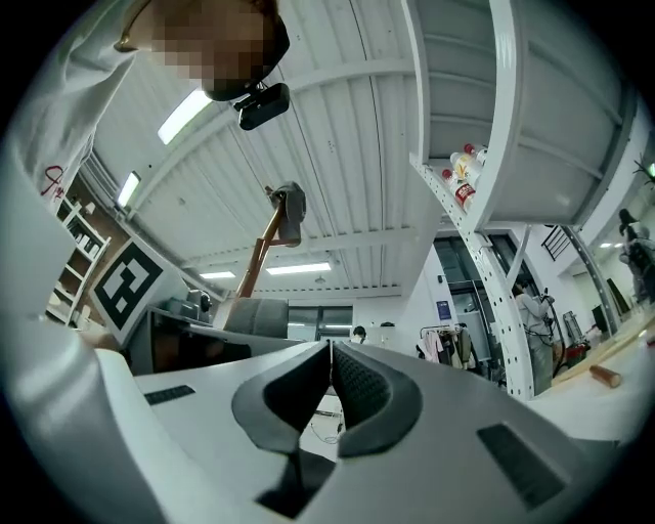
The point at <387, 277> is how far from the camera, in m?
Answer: roughly 3.330m
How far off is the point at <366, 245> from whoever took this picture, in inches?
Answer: roughly 89.2in
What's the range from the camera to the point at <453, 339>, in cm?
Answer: roughly 231.6cm
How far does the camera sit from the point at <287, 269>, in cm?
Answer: roughly 259.1cm
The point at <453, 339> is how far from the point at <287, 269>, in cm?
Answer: roughly 337.4cm
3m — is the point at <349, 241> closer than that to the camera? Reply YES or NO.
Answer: YES
